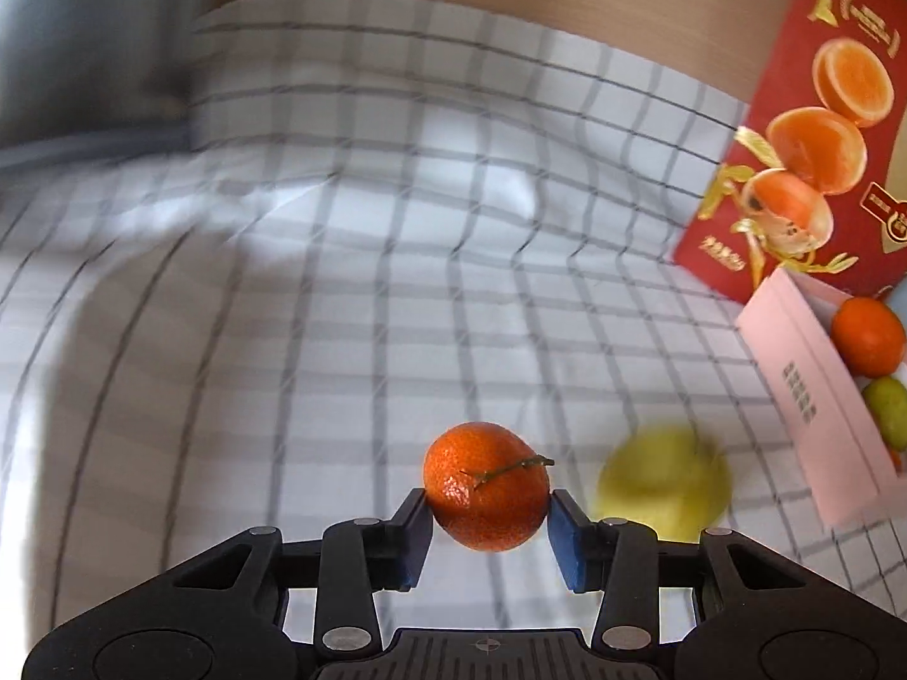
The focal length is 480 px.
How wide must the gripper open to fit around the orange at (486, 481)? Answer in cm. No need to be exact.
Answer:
Looks like 4 cm.
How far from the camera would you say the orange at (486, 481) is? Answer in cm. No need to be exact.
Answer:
13 cm from the camera.
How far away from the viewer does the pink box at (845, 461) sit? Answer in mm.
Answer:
241 mm or so.
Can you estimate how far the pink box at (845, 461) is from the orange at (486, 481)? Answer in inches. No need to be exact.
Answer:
~10 in
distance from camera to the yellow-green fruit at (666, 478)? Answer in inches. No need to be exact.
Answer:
The depth is 7 in.
